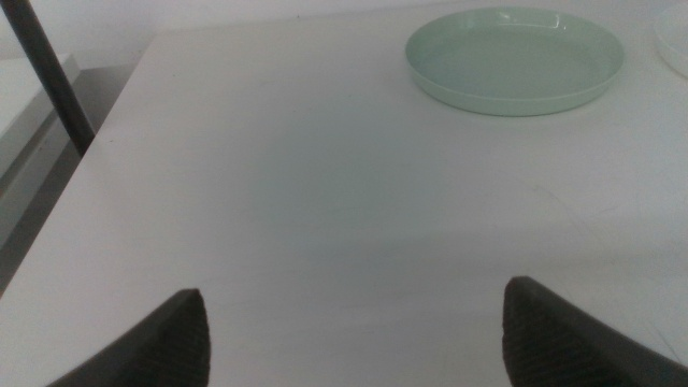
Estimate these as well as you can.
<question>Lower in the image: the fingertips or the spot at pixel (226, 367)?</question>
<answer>the spot at pixel (226, 367)</answer>
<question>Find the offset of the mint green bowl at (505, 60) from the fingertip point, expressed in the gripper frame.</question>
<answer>147 millimeters to the right, 18 millimeters up, 365 millimeters forward</answer>
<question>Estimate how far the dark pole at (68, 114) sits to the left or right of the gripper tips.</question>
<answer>233 millimeters to the left</answer>
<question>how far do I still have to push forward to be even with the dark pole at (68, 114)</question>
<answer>307 millimeters</answer>
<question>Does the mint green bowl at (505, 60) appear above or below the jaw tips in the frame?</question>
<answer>above</answer>
